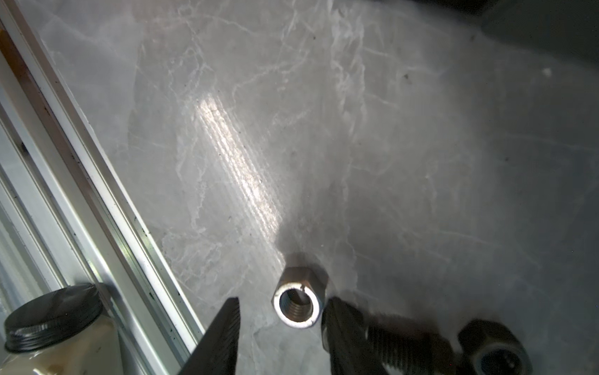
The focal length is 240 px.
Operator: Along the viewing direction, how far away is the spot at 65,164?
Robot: Close to 153 mm.
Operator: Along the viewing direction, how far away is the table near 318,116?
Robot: Close to 111 mm.
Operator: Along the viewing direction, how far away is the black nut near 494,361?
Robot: Close to 111 mm.
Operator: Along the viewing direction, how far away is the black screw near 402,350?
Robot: Close to 113 mm.
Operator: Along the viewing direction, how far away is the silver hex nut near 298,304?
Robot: Close to 124 mm.
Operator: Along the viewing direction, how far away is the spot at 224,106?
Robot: Close to 118 mm.
